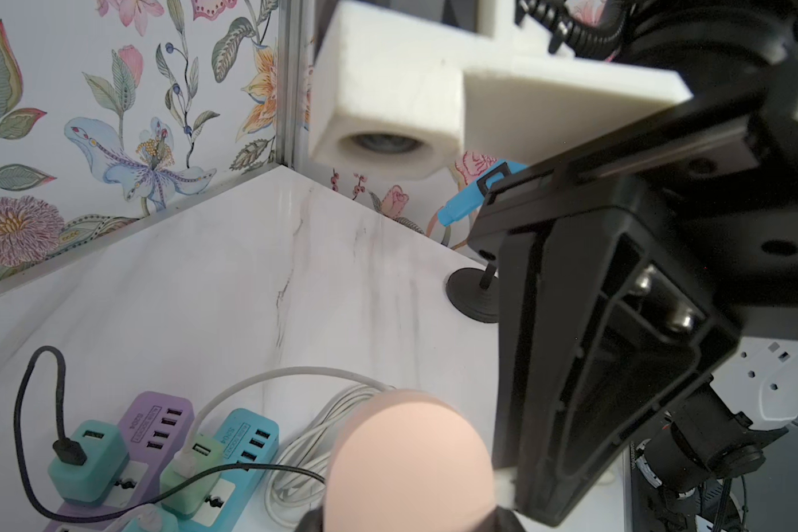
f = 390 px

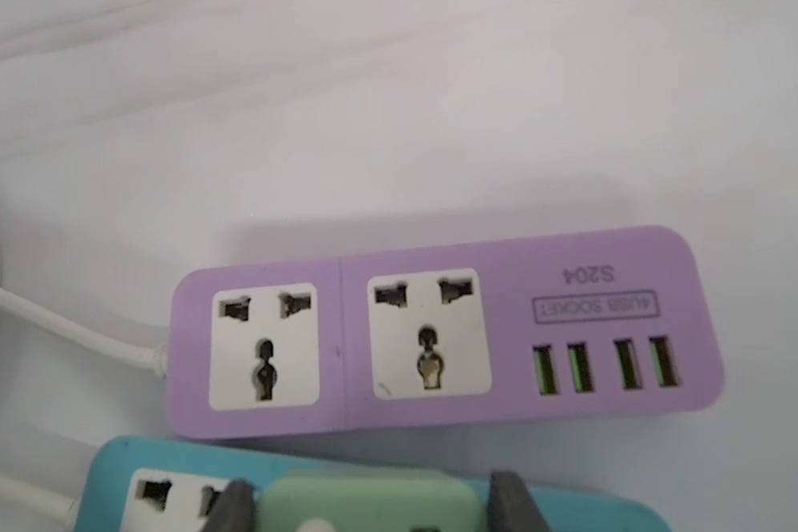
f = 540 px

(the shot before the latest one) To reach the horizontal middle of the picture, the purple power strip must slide right.
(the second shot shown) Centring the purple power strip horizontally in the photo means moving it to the left.
